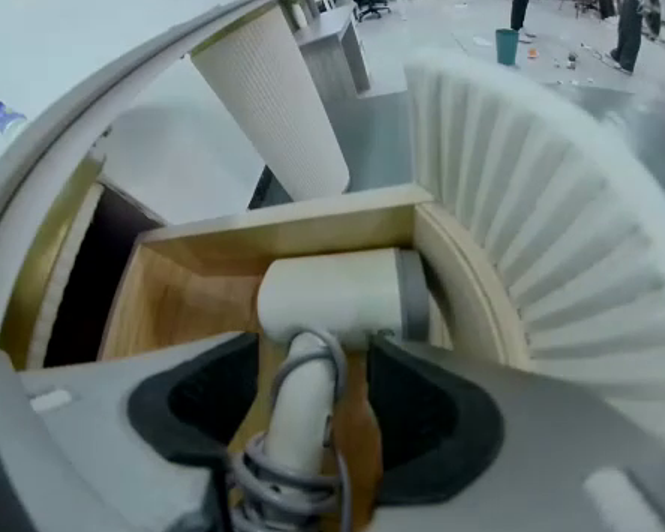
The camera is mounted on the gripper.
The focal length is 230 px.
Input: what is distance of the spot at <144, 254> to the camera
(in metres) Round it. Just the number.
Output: 0.19
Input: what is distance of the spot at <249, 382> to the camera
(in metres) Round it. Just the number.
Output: 0.09
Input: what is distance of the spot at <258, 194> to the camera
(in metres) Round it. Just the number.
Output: 1.06
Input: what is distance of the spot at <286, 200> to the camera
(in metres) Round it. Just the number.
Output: 1.05
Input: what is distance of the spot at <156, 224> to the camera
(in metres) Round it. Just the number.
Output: 0.19
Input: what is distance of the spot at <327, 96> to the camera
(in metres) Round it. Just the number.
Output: 1.25
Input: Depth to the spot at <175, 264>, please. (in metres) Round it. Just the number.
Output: 0.22
